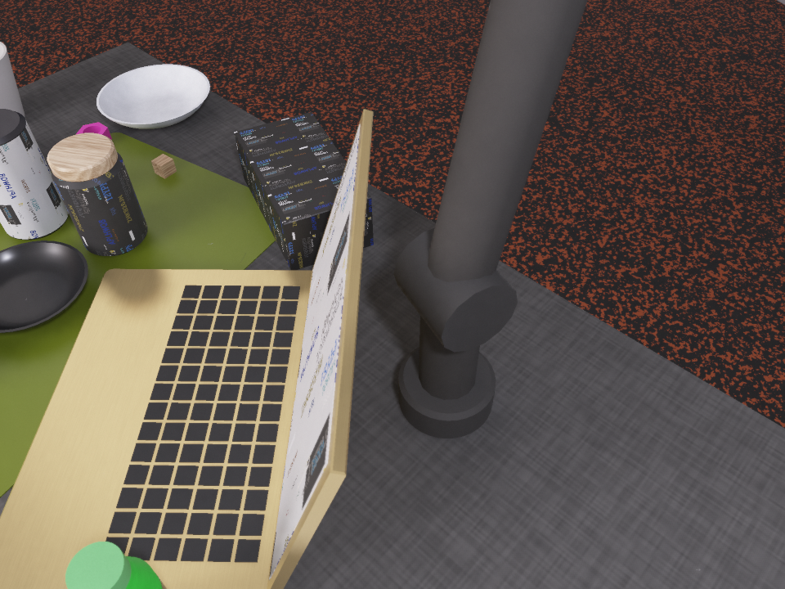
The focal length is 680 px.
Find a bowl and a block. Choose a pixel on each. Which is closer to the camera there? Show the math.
Bowl: at (153, 96), depth ≈ 89.7 cm
Block: at (163, 166), depth ≈ 77.6 cm
Compare the depths: 77.6 < 89.7
Closer to the camera: block
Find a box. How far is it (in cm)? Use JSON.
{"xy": [294, 182], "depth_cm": 67.7}
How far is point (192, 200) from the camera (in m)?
0.76
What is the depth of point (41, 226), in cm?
70.7
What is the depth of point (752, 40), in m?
2.71
